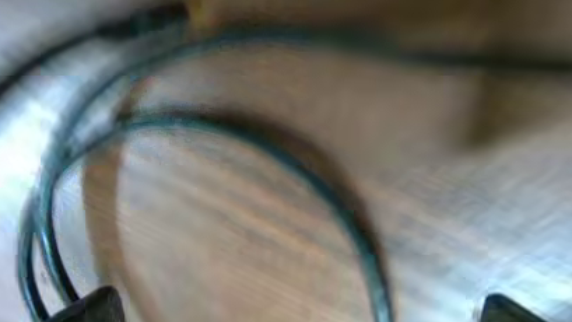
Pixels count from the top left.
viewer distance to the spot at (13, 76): 0.175 meters
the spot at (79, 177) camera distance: 0.177 meters
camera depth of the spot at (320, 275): 0.152 meters
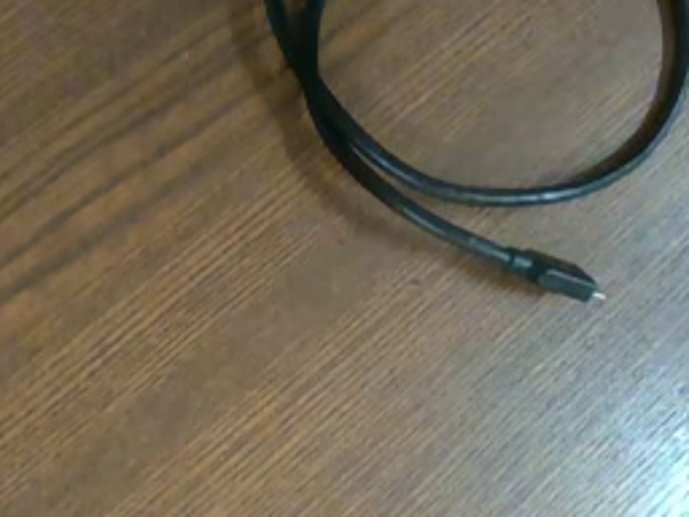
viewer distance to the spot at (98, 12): 0.260 meters
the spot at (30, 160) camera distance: 0.249 meters
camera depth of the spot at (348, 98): 0.273 meters
